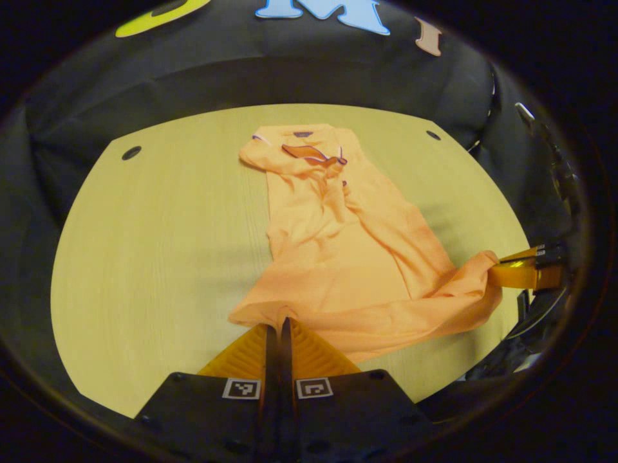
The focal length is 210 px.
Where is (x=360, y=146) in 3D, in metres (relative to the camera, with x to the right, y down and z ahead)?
(0.113, -0.200, 0.392)

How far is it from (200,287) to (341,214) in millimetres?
206

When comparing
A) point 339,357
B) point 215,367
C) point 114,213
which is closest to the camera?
point 215,367

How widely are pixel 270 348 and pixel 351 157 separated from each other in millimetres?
369

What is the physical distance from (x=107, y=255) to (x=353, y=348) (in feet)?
1.23

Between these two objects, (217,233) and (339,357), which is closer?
(339,357)

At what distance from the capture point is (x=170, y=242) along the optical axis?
235 mm

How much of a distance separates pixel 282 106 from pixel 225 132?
225 mm

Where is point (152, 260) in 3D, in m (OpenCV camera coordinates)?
(-0.209, 0.044, 0.216)

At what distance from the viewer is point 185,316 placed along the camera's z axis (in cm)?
18.7

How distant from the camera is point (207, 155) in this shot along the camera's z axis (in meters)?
0.35

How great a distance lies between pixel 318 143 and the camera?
0.37 meters

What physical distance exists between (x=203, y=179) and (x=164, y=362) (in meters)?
0.32

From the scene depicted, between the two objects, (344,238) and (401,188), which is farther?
(401,188)

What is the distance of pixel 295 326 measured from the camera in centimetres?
13.4

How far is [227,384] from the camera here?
5.6cm

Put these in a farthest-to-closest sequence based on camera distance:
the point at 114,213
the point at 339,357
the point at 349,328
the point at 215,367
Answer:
the point at 114,213, the point at 349,328, the point at 339,357, the point at 215,367

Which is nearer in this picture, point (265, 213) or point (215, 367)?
point (215, 367)

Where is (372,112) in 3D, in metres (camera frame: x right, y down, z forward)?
(0.228, -0.445, 0.555)

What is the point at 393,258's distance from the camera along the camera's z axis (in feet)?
0.85

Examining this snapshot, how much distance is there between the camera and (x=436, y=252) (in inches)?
10.39

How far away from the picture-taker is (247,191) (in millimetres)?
299

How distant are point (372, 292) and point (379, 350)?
0.261 feet
